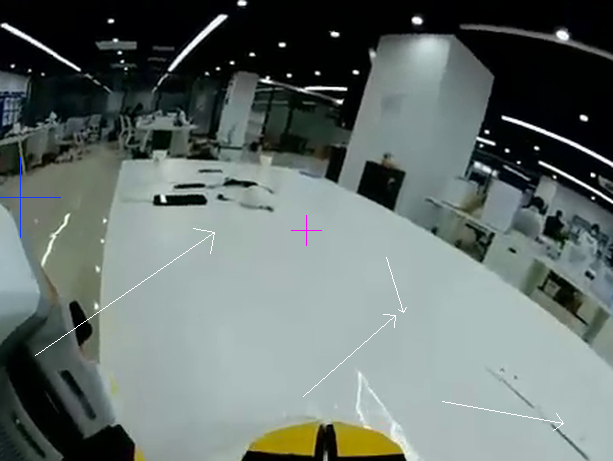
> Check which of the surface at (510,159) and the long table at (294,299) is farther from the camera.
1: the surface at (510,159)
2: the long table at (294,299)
1
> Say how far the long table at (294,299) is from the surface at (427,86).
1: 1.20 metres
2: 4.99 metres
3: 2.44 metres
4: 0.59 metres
3
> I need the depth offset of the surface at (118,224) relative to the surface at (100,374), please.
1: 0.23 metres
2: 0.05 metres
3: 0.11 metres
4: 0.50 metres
4
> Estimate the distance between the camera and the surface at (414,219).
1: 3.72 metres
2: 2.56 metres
2
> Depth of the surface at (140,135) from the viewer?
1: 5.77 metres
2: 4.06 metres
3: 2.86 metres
2
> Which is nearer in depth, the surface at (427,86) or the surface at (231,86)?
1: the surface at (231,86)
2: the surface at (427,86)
2
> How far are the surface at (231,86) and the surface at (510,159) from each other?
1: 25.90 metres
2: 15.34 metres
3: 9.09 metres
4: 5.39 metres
4
